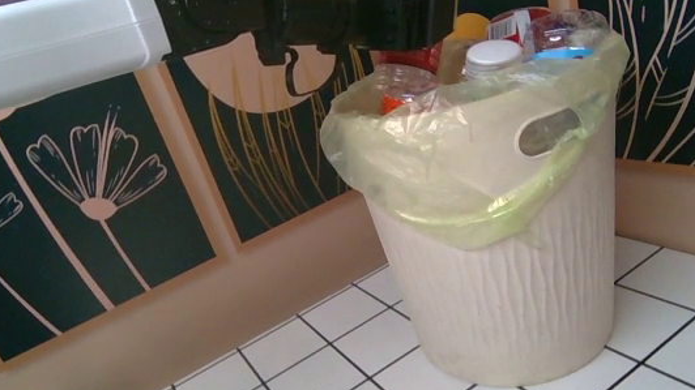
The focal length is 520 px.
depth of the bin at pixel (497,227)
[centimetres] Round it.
41

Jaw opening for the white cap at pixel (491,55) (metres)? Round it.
0.04

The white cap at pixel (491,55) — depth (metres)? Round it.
0.37

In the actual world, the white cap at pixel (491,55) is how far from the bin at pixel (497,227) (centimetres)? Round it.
13

